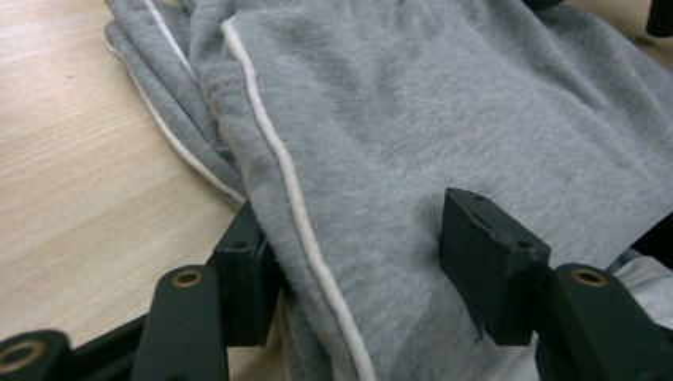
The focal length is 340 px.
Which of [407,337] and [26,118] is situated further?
[26,118]

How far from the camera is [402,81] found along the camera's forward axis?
0.138 meters

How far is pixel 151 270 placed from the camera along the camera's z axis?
9.8 cm

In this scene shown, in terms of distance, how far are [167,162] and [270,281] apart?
0.061m

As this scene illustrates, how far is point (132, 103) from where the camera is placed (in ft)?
0.400

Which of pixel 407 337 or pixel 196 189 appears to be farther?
pixel 196 189

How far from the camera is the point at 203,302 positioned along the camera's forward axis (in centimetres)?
5.9

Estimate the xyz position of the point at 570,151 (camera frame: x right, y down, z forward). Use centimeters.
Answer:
(9.3, -1.5, 13.4)

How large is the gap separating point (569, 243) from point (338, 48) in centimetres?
10.2

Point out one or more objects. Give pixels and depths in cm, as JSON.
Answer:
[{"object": "cloth", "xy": [413, 119], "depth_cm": 12.4}]

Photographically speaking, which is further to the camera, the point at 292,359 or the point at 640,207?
the point at 640,207

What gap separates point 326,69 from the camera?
12.1 cm

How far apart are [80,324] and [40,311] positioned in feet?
0.035

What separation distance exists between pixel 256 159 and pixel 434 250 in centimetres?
5.3

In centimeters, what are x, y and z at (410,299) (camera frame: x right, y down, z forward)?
(1.7, 2.5, 7.9)

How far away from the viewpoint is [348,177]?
0.089 m

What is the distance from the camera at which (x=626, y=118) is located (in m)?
0.167

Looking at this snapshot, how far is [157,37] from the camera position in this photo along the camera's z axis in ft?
0.392
